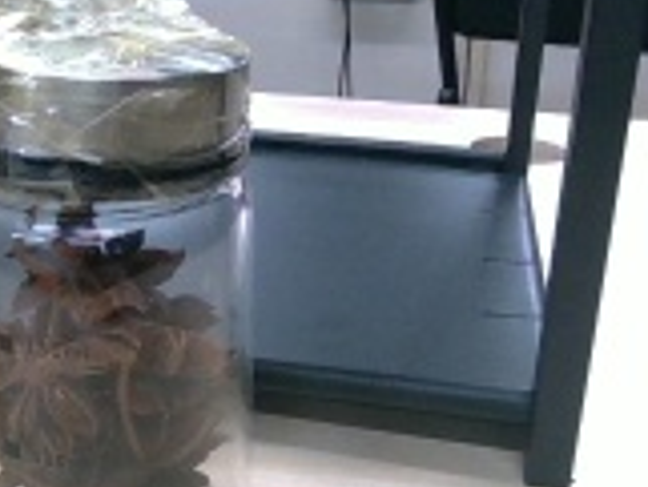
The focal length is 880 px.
From the lens, the surface at (x=368, y=239) is about thirty-seven centimetres away.
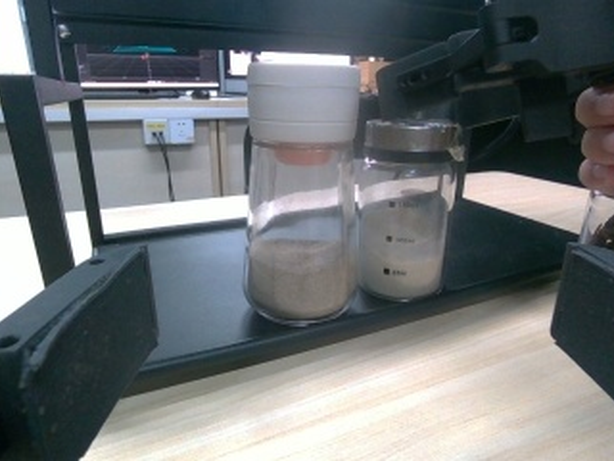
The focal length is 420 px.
From the lens, the surface at (x=133, y=68) is about two hundred seven centimetres away.
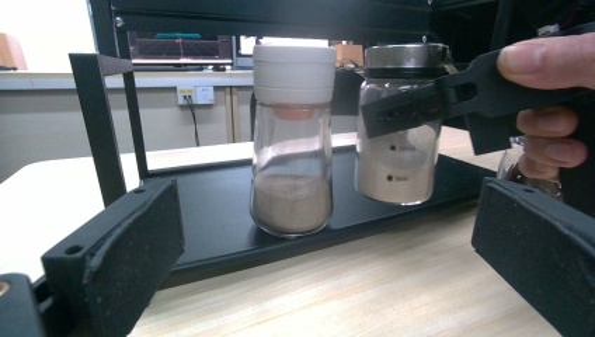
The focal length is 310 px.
From the lens, the surface at (x=180, y=65) is about two hundred seven centimetres away.
